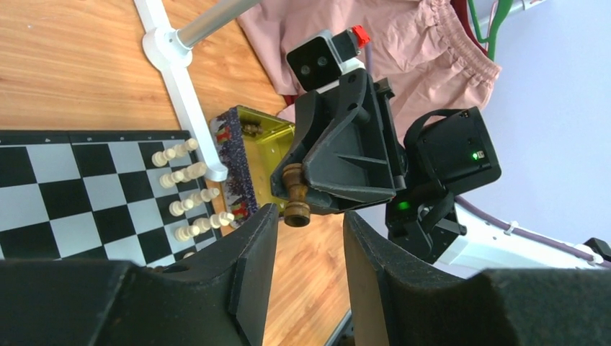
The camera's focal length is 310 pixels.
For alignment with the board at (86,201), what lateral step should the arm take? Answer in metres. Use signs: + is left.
+0.200
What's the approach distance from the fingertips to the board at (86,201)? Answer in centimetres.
7.3
